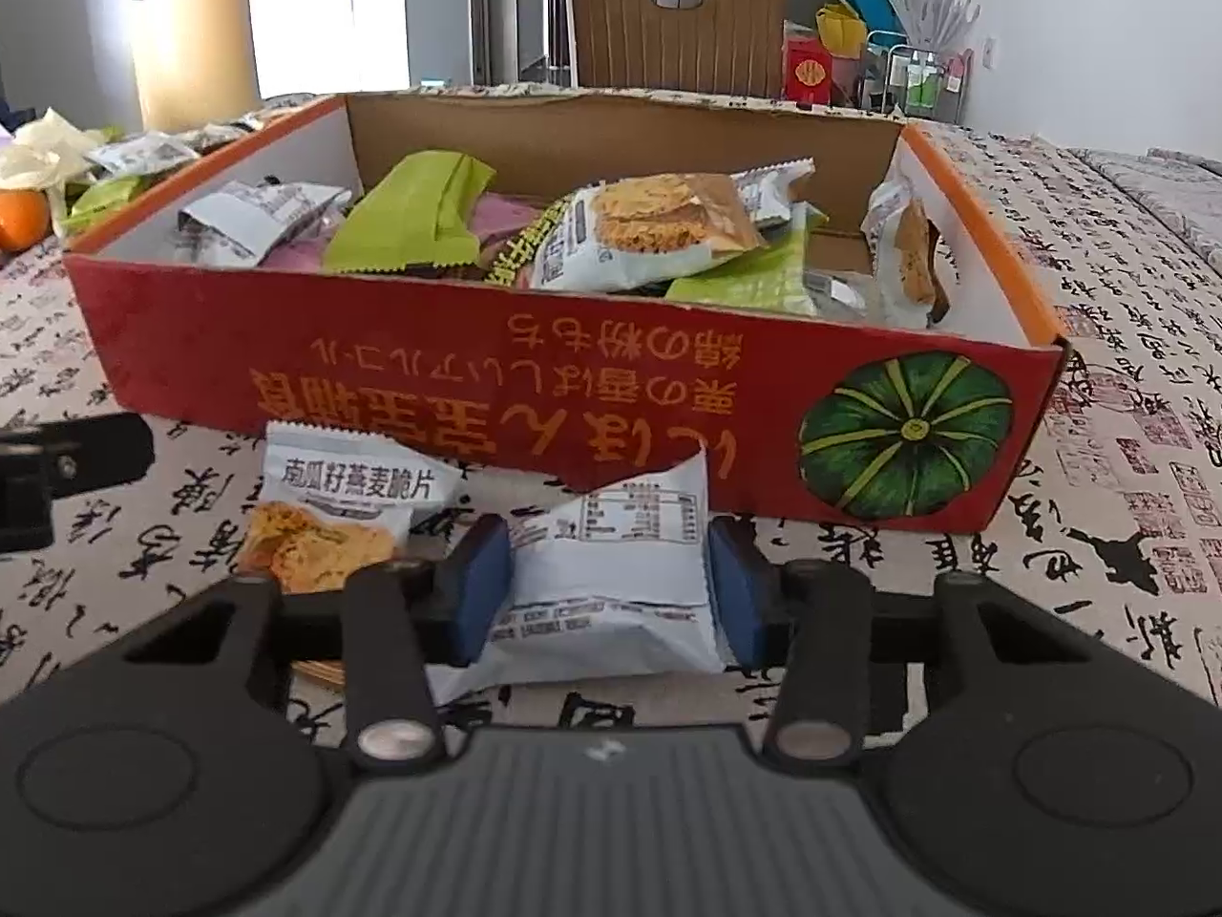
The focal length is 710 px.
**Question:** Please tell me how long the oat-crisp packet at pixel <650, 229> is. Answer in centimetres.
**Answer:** 7.3

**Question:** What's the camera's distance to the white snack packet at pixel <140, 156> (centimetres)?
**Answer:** 44.4

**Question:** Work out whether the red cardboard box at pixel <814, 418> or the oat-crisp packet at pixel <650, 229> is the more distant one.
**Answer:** oat-crisp packet

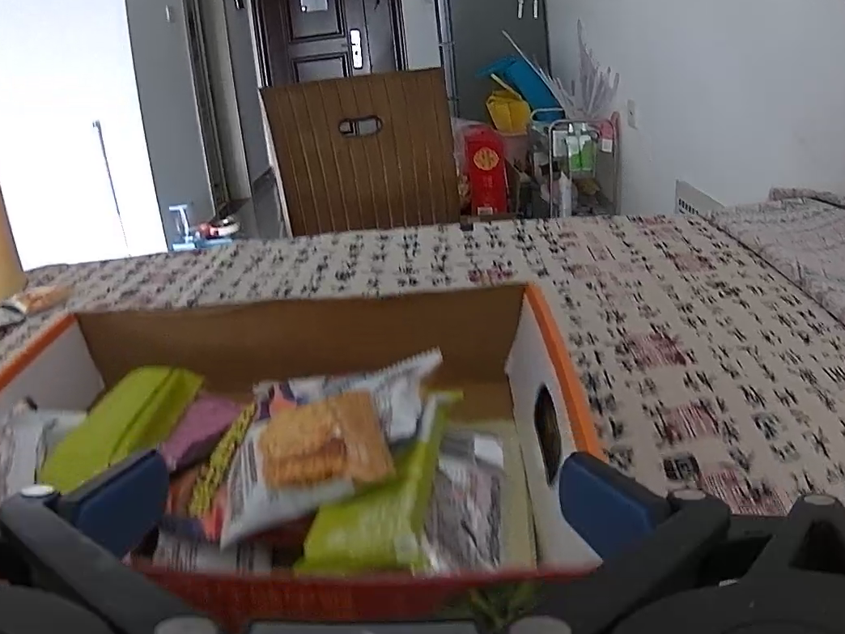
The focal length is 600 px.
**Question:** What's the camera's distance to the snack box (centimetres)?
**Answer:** 38.3

